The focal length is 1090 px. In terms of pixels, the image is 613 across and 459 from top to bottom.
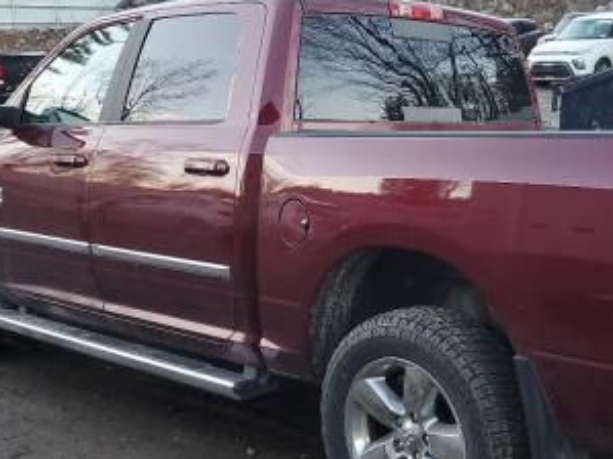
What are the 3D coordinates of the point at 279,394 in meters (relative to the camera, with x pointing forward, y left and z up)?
(5.45, 0.13, -0.83)

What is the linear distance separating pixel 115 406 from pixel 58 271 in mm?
729

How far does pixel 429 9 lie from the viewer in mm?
4644

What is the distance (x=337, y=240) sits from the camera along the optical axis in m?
3.73

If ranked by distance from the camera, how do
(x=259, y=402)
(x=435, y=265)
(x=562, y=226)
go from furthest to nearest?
(x=259, y=402), (x=435, y=265), (x=562, y=226)

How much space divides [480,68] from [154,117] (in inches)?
56.3

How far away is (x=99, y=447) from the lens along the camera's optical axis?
4.80m

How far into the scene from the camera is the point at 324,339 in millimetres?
3957

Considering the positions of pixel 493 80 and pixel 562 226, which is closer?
pixel 562 226

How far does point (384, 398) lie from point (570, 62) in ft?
70.3

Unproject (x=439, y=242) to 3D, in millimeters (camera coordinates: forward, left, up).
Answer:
(3394, -417, -42)

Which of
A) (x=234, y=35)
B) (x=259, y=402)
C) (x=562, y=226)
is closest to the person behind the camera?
(x=562, y=226)

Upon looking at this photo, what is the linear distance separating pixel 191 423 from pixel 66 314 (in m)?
0.80

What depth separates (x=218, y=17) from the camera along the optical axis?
451 centimetres

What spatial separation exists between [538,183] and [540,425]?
72cm

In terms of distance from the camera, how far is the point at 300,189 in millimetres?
3863

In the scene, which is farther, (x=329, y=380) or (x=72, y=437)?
(x=72, y=437)

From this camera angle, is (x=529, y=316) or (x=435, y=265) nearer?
(x=529, y=316)

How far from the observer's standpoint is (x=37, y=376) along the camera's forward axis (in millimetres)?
5934

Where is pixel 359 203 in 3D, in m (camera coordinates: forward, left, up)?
(3.64, -0.18, 0.08)

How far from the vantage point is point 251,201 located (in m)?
4.05

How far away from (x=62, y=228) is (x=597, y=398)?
9.40ft

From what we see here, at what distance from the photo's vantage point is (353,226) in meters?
3.66
